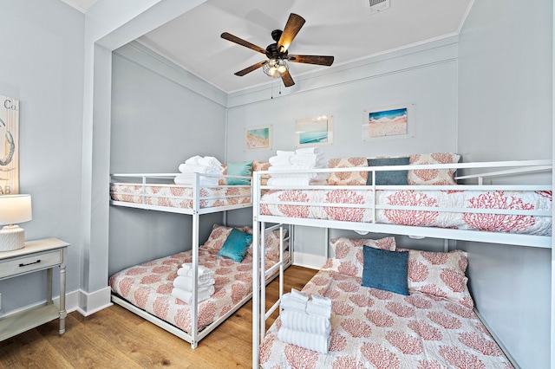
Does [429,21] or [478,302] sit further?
[429,21]

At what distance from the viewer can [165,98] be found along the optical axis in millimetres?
2900

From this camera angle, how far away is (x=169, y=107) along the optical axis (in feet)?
9.71

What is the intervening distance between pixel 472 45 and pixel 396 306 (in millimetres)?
2407

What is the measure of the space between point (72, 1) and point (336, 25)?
8.30 ft

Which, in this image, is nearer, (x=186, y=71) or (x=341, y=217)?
(x=341, y=217)

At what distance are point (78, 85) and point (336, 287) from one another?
318cm

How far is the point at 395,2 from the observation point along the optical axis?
196 cm

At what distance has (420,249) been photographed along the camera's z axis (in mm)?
2543

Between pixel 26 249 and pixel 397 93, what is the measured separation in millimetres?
3858

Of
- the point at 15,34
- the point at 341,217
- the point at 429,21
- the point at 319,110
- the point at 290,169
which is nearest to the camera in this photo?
the point at 341,217

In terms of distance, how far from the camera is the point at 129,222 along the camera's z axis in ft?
8.36

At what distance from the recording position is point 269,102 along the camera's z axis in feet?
11.5

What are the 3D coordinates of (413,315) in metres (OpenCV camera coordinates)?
(1.02, 0.99, 1.65)

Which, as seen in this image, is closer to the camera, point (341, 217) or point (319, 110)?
point (341, 217)

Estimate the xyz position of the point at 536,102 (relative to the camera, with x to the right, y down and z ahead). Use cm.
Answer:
(137, -43, 116)

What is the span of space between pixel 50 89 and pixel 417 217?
10.0 ft

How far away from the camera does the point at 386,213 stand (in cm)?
113

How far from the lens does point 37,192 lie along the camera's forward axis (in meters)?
1.92

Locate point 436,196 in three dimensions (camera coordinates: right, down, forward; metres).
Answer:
(0.75, 0.05, 1.03)

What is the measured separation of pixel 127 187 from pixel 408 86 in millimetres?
3316

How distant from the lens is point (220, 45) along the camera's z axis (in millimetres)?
2586

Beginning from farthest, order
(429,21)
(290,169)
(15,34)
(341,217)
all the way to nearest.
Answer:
(429,21), (15,34), (290,169), (341,217)
